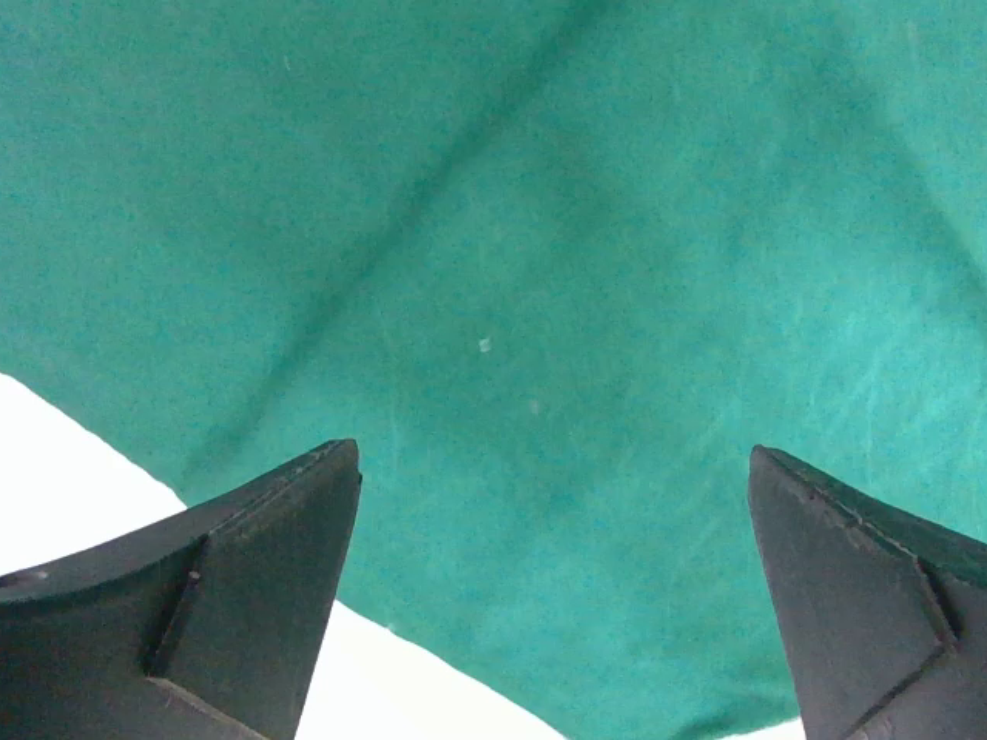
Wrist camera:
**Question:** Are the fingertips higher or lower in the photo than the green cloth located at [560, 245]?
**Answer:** lower

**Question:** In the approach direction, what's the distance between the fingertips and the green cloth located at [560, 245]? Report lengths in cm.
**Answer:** 6.1cm

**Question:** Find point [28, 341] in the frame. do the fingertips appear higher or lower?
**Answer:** lower

